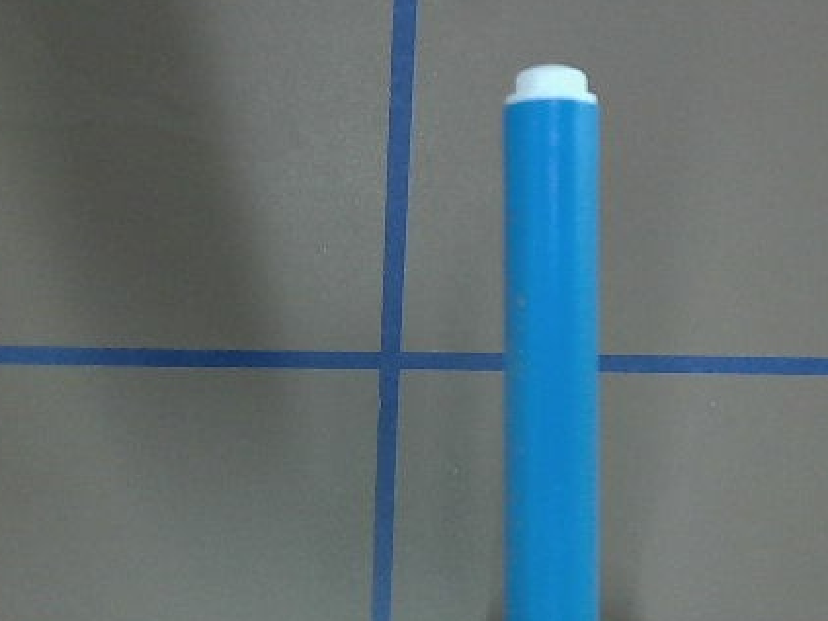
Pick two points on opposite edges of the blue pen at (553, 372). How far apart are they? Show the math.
Actual size ~ 1.4 cm
Edges: (506, 372), (596, 372)
Size in the image = 596 - 506 = 90 px
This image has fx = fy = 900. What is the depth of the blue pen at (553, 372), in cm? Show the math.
Distance = focal length * actual size / size in the image = 900 * 1.4 / 90 = 14.0 cm
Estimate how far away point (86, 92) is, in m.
0.380
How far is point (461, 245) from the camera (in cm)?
42.0
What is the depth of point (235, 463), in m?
0.459
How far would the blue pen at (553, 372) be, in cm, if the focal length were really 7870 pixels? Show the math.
Distance = focal length * actual size / size in the image = 7870 * 1.4 / 90 = 122.4 cm
